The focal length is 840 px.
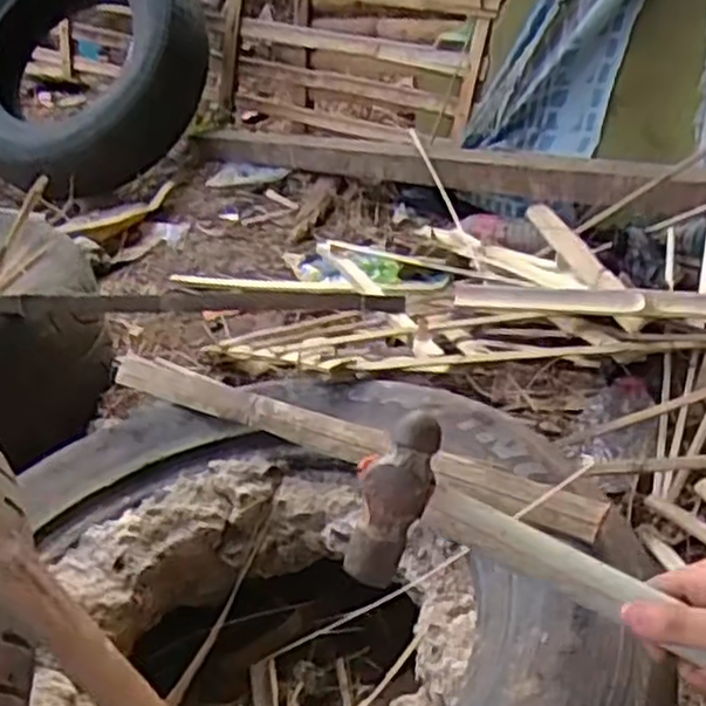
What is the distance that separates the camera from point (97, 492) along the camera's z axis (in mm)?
748

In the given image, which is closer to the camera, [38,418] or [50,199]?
[38,418]

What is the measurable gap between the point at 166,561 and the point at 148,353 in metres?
0.666

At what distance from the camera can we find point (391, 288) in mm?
1411

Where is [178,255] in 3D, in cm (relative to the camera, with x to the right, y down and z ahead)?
(-32.9, -17.8, 163.7)

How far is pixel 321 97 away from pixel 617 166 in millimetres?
905

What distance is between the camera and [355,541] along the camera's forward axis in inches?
17.99

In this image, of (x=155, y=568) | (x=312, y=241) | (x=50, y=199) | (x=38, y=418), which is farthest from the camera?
(x=50, y=199)

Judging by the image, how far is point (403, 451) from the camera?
44.6cm

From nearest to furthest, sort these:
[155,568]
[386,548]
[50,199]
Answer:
[386,548]
[155,568]
[50,199]

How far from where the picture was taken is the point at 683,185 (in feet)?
4.033

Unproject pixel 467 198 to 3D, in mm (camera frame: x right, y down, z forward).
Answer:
(214, -281, 1599)

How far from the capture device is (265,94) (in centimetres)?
217.9

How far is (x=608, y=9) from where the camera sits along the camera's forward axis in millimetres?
1494

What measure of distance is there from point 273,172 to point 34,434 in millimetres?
983

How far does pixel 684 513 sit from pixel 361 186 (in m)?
1.061

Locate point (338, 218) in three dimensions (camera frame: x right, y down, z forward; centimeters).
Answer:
(-2.6, -25.2, 165.5)

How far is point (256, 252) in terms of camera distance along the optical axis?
1.578m

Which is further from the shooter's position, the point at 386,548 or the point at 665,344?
the point at 665,344

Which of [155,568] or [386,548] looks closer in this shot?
[386,548]

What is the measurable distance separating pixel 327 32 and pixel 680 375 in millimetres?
1292

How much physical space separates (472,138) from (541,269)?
49.0cm

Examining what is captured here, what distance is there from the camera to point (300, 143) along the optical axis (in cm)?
187.8
